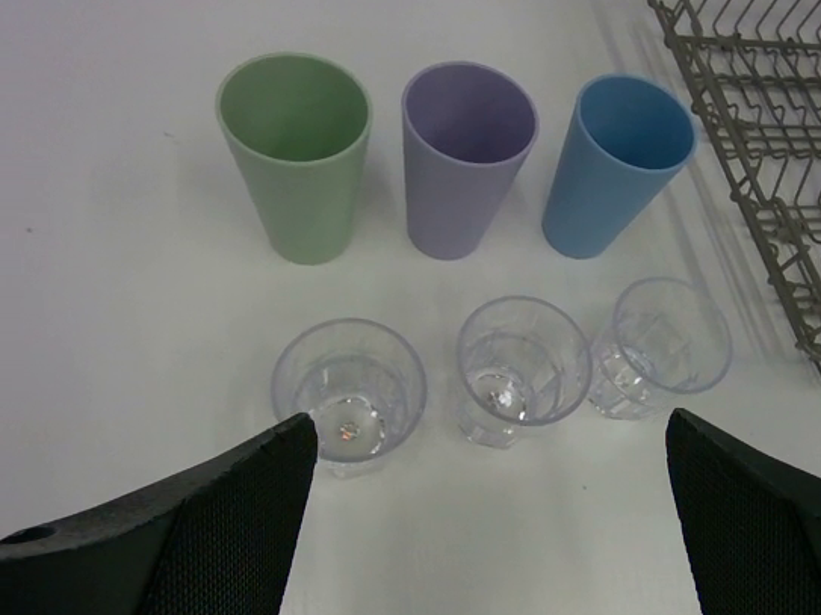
> Is moving the gripper left a move toward the mint green cup at 294,112?
yes
> Move the blue cup at 629,142, not the camera: which way, horizontally, gets it centred in the image?
left
> Getting the blue cup at 629,142 to the lavender tumbler means moving it which way on screen, right or left?
left
